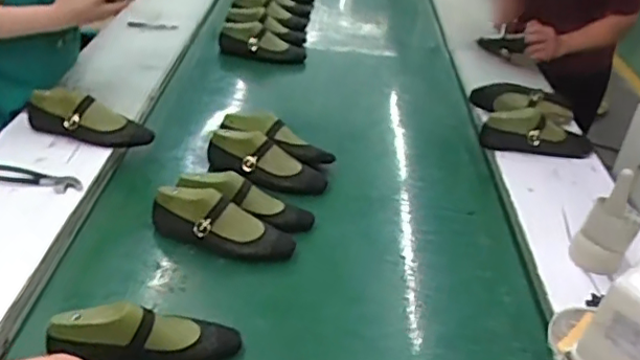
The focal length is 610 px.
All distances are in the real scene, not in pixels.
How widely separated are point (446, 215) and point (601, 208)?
311mm

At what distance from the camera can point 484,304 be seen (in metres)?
1.060

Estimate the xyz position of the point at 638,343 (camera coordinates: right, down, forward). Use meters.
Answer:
(0.402, 0.206, 0.771)

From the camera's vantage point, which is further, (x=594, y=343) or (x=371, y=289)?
(x=371, y=289)

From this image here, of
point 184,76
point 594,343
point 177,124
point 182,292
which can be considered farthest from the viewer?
point 184,76

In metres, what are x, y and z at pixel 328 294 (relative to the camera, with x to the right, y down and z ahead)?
(0.015, 0.199, 1.064)

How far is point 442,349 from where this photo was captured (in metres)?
0.945

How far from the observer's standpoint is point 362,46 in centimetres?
192.2

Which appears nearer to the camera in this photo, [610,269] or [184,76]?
[610,269]

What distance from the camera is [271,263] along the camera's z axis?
110.3 cm

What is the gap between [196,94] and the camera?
65.93 inches

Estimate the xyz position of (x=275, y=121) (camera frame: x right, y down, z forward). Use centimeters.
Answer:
(-9.8, -12.7, 134.2)

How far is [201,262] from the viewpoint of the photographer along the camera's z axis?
1102 mm

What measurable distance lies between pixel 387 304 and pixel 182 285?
35.0cm

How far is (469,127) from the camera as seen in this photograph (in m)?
1.575

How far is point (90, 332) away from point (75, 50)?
98.8 centimetres

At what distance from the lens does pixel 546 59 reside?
1661mm

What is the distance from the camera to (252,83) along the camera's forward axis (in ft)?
6.415

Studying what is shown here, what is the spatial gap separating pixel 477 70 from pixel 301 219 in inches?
37.62

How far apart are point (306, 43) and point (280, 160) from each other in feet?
3.006

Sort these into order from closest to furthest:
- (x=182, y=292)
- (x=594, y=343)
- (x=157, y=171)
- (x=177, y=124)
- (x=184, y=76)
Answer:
(x=594, y=343), (x=182, y=292), (x=157, y=171), (x=177, y=124), (x=184, y=76)

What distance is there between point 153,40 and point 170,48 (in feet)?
0.186
